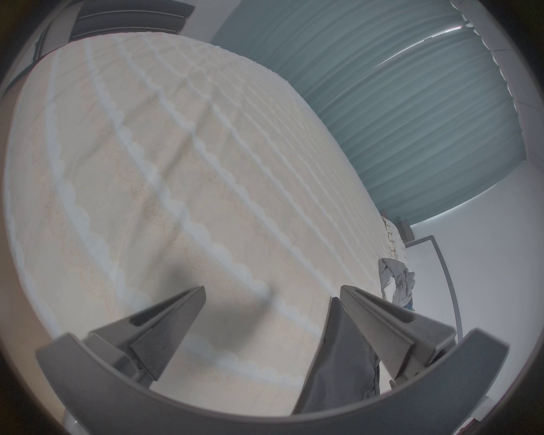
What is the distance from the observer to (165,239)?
0.350ft

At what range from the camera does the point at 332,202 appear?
0.378 m

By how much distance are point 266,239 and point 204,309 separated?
105 mm

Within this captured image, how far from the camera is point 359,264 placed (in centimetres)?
36.8

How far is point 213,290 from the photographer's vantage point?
11.8cm

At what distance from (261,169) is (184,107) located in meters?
0.152

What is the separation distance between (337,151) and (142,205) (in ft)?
3.312

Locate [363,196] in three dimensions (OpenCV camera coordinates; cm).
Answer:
(58.5, -13.4, 83.6)

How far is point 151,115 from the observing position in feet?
0.415

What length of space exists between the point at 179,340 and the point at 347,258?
352mm

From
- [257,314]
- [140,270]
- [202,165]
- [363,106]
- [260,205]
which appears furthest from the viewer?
[363,106]

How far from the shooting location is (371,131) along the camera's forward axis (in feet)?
3.603

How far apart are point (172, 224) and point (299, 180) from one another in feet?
0.801

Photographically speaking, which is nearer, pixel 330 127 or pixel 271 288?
pixel 271 288

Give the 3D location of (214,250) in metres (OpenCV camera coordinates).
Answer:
(-0.054, 0.032, 0.133)

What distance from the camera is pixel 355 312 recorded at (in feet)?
0.229

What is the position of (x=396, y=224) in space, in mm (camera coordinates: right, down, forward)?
(1533, 91, 1449)

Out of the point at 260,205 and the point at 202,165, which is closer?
the point at 202,165

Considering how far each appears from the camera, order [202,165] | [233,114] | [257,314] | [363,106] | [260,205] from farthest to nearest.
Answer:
1. [363,106]
2. [233,114]
3. [260,205]
4. [202,165]
5. [257,314]

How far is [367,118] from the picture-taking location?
1.049m

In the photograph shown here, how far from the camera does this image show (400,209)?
1.365m

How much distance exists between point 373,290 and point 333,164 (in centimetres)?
51.1

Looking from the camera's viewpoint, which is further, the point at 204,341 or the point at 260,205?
the point at 260,205
